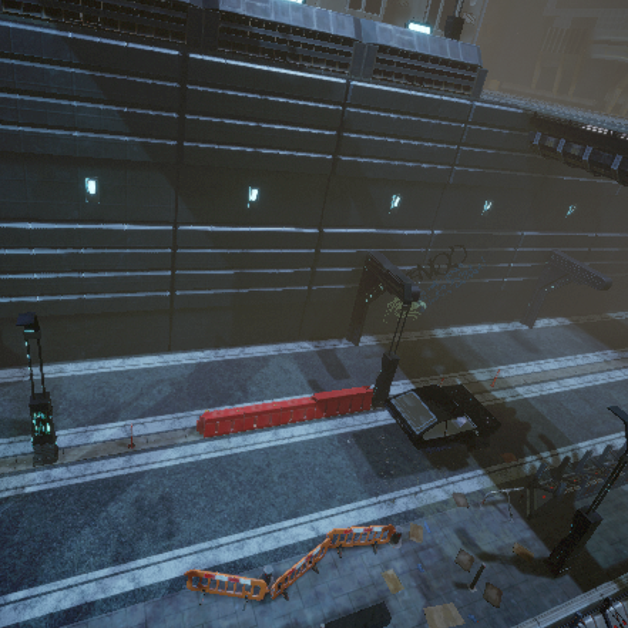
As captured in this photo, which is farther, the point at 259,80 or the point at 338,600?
the point at 259,80

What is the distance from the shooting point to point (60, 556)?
12.5 meters

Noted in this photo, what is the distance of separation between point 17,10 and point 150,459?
14.0 meters

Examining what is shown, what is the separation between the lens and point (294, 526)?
14.4m

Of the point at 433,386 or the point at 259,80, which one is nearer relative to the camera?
the point at 259,80

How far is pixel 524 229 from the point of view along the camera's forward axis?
24.6 meters

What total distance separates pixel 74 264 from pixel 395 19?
2767 cm

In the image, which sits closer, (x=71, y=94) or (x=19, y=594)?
(x=19, y=594)

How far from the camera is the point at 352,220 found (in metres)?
19.8

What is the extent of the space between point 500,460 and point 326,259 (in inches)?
417

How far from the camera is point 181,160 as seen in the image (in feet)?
51.2

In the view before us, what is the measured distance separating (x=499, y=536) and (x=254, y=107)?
1642cm

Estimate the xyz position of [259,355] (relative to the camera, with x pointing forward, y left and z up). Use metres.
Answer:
(20.99, 2.46, -1.76)

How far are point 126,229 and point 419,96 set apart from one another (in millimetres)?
12472

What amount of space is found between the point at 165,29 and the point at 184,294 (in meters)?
9.55

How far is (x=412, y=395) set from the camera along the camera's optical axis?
1762cm

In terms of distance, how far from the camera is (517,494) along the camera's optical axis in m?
16.9

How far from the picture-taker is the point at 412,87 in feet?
57.8

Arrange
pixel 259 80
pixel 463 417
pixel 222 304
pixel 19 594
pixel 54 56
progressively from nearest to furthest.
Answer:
pixel 19 594 → pixel 54 56 → pixel 259 80 → pixel 463 417 → pixel 222 304

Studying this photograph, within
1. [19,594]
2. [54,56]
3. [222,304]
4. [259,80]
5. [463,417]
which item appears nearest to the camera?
[19,594]

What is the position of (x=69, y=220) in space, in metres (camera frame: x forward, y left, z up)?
(15.69, 8.56, 3.35)

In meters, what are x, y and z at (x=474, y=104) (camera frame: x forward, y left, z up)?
(18.69, -6.91, 9.04)

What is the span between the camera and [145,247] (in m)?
16.9
